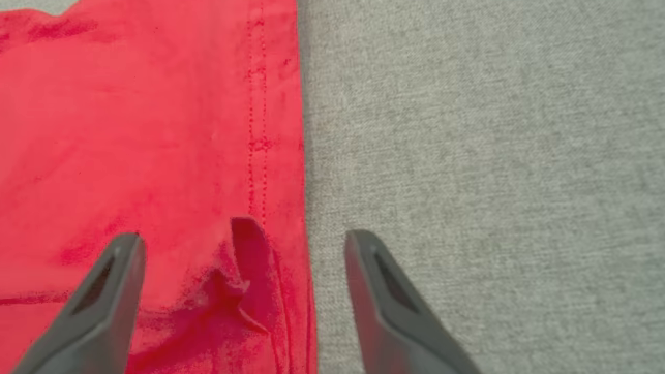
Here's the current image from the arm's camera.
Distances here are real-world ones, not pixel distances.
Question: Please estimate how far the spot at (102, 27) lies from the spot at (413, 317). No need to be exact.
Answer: Just about 22 cm.

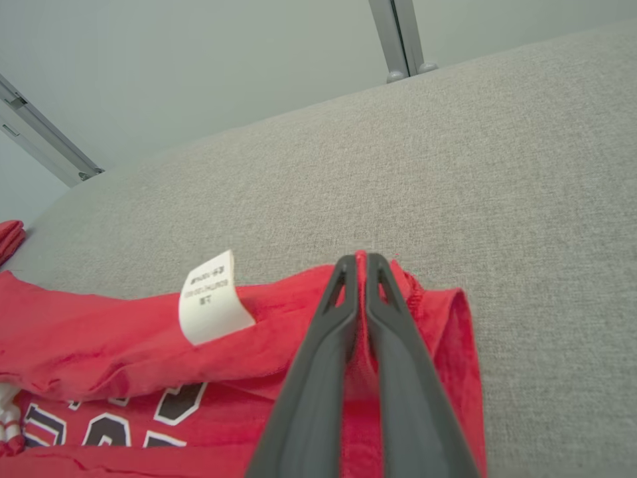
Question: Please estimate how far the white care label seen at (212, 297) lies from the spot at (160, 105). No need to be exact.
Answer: Just about 91 cm.

